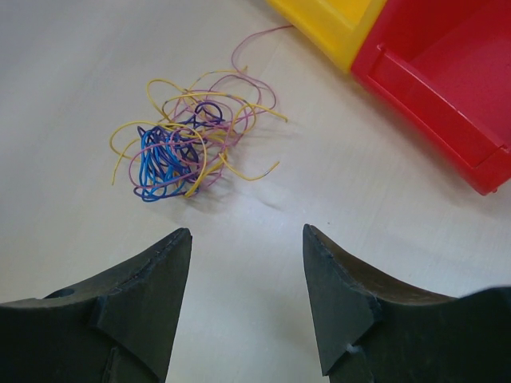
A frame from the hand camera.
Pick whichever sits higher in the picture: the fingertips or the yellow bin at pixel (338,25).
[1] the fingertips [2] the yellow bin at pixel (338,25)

[2] the yellow bin at pixel (338,25)

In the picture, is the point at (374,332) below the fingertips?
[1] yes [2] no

[1] yes

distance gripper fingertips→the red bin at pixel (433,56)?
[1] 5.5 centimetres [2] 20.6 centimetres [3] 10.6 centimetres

[2] 20.6 centimetres

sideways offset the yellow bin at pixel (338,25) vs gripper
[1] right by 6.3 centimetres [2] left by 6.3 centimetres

[1] right by 6.3 centimetres

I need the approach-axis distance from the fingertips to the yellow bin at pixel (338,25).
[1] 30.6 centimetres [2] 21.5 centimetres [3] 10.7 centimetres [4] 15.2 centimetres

[4] 15.2 centimetres

